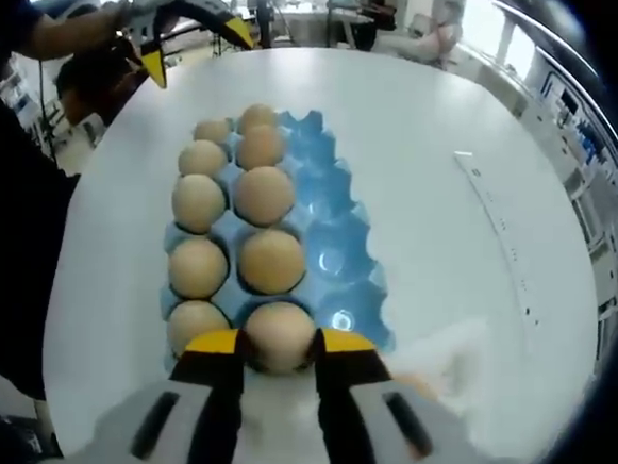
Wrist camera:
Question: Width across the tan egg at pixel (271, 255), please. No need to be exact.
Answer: 4 cm.

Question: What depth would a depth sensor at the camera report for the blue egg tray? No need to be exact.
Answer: 13 cm.

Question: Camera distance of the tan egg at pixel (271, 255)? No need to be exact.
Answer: 12 cm.

